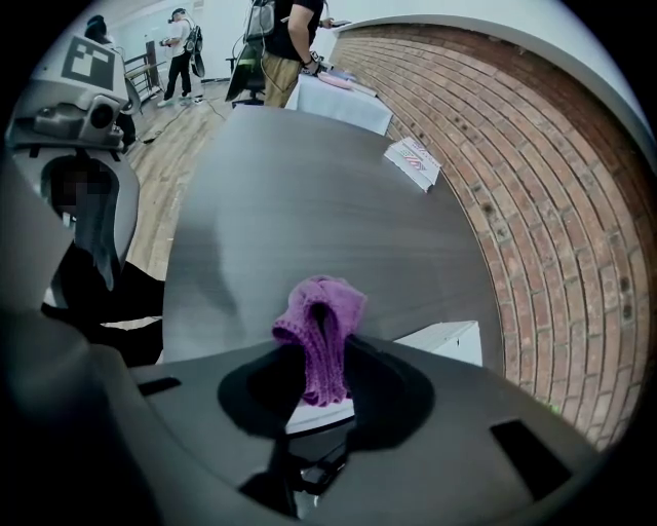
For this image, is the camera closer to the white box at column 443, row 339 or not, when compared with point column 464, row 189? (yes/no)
Yes
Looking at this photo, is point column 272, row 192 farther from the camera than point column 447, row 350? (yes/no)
Yes
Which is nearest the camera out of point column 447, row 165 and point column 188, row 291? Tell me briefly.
Point column 188, row 291 is in front.
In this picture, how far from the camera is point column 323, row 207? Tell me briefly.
About 250 millimetres from the camera.
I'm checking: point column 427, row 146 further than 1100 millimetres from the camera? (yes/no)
No
